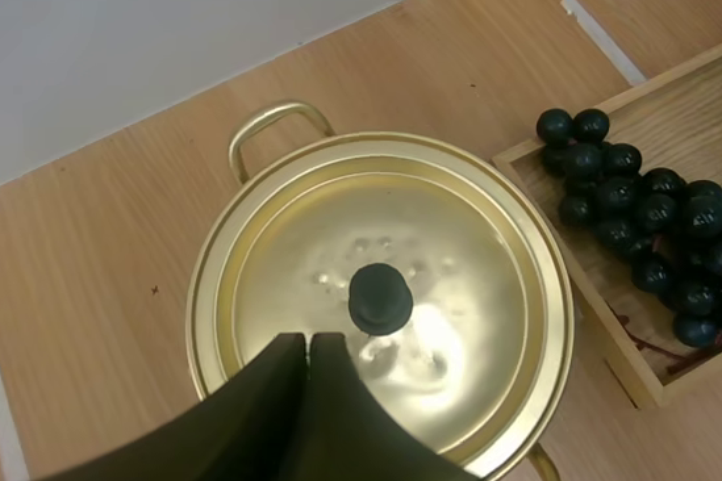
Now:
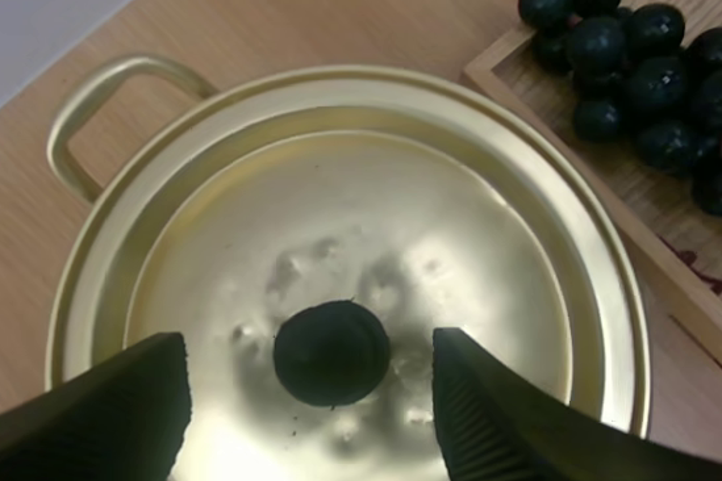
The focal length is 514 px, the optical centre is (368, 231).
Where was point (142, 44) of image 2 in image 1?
[270, 91]
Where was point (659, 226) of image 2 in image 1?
[606, 294]
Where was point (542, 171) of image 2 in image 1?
[528, 226]
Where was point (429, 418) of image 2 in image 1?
[429, 361]
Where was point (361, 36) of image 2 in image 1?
[425, 120]
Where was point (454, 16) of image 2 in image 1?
[492, 122]
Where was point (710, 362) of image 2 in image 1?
[628, 400]
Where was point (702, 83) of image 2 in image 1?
[645, 199]
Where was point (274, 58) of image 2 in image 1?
[361, 121]
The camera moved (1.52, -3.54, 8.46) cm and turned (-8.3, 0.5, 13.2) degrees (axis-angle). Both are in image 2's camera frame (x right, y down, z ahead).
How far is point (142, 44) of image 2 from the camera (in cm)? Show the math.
Same point in image 1: (270, 91)
Lens distortion: small
Corrected for the turn = (270, 91) rotated by (8.3, -0.5, -13.2) degrees = (221, 36)
Disparity in x = 221 - 142 = 79 px
Pixels from centre = 221 - 368 = -147 px
Depth = (focal length × move right - pixels from centre × move ahead) / disparity = (514 × 1.52 - (-147) × 8.46) / 79 = (781.28 - (-1243.62)) / 79 = 2024.9 / 79 = 25.6 cm
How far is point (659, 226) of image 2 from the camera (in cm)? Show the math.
Same point in image 1: (606, 294)
Lens distortion: small
Corrected for the turn = (606, 294) rotated by (8.3, -0.5, -13.2) degrees = (600, 165)
Disparity in y = 165 - 226 = -61 px
Pixels from centre = 165 - 231 = -66 px
Depth = (focal length × move down - pixels from centre × move ahead) / disparity = (514 × (-3.54) - (-66) × 8.46) / (-61) = (-1819.56 - (-558.36)) / (-61) = -1261.2 / (-61) = 20.7 cm
